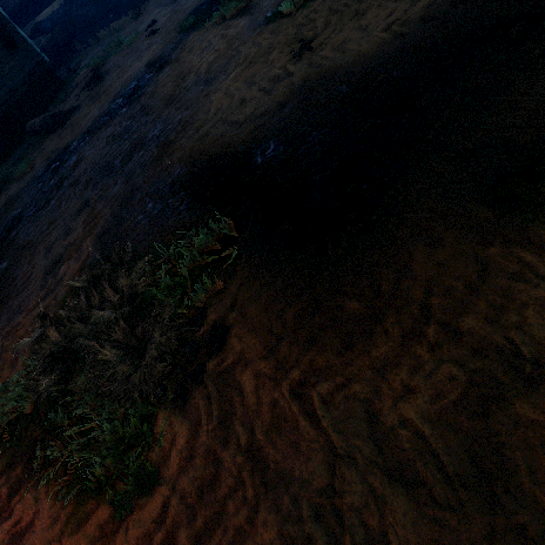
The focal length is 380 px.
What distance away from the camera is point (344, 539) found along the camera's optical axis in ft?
6.29

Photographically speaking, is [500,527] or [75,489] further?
[75,489]

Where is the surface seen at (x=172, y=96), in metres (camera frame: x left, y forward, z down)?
(1.96, 6.83, -3.42)

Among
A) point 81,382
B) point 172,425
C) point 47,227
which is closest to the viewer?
point 172,425

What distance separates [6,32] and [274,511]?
54.2ft

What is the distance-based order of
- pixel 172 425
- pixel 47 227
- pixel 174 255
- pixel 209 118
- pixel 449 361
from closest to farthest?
pixel 449 361
pixel 172 425
pixel 174 255
pixel 209 118
pixel 47 227

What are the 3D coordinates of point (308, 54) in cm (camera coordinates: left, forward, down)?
(-47, 484, -297)

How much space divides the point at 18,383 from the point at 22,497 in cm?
117

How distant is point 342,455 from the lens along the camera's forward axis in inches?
81.8

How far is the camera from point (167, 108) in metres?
6.55

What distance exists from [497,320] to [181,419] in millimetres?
2047

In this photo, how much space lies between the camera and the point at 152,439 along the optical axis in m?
2.59

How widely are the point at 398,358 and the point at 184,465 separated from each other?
1.50 m

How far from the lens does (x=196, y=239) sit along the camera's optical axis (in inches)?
139

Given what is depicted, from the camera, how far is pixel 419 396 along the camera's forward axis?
2.04 meters

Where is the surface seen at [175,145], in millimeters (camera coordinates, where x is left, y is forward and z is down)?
(1414, 5170, -1859)

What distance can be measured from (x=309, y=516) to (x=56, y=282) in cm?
414

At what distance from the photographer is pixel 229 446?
240 cm

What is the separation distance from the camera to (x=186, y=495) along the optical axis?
2.40 meters

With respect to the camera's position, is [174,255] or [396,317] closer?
[396,317]

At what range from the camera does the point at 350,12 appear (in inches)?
196

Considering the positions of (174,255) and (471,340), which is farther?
(174,255)

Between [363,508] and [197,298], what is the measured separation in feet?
5.88
